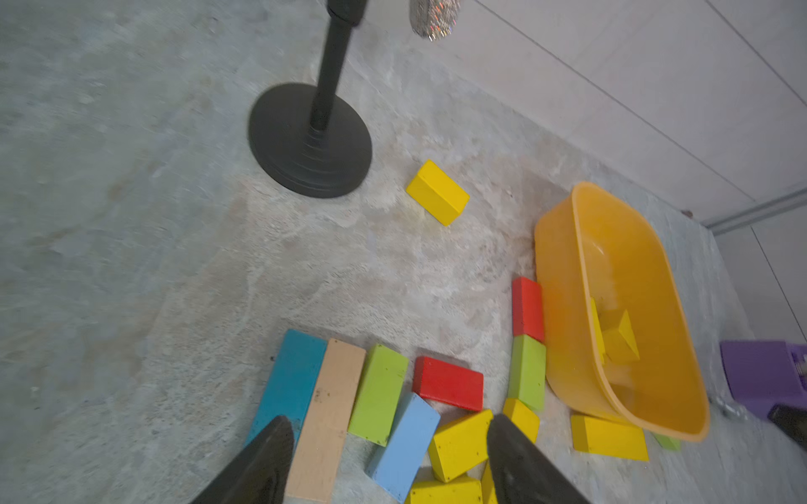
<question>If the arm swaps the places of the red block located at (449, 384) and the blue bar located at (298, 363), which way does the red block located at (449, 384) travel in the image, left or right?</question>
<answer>left</answer>
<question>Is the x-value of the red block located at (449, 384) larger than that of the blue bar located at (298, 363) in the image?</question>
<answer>yes</answer>
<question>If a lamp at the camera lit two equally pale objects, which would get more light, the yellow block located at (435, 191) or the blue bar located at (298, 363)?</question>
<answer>the blue bar</answer>
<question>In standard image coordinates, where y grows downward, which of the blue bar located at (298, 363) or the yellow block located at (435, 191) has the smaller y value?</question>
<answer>the yellow block</answer>
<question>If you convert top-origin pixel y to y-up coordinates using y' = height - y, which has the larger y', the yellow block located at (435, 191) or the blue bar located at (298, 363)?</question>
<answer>the yellow block</answer>
